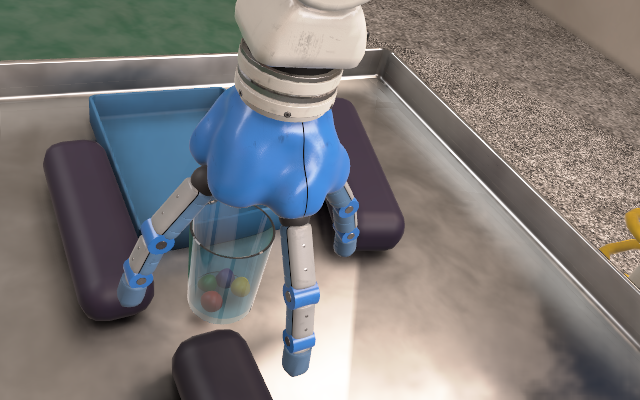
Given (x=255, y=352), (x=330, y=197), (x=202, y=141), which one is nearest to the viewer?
(x=202, y=141)

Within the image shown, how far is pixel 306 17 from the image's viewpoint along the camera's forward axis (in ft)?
0.933

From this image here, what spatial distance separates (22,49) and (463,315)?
63.6 centimetres

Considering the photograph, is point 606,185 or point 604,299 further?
point 606,185

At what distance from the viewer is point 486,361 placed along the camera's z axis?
541 mm

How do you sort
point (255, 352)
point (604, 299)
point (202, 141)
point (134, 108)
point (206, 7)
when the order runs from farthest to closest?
point (206, 7)
point (134, 108)
point (604, 299)
point (255, 352)
point (202, 141)

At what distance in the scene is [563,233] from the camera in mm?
657

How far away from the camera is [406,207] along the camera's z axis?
2.245 ft

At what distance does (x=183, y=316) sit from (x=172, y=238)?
0.151 meters

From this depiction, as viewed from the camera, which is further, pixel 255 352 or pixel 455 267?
pixel 455 267

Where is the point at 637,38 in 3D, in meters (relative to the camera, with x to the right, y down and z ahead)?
(1.846, -0.939, 3.438)

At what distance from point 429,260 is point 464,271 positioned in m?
0.039

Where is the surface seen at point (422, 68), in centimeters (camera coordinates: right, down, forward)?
(50.9, -65.4, 293.9)

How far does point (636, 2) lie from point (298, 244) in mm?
3751

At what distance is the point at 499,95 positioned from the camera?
290.5cm

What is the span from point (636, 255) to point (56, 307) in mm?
2179

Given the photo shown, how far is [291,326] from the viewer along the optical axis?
0.372 m

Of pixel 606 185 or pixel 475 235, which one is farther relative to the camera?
pixel 606 185

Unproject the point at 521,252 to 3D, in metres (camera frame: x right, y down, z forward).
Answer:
(0.228, 0.059, 0.669)

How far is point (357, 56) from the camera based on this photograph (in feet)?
1.019

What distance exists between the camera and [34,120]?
653 millimetres

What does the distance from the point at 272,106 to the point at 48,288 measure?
0.966ft

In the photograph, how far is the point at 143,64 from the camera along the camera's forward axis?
71.7cm
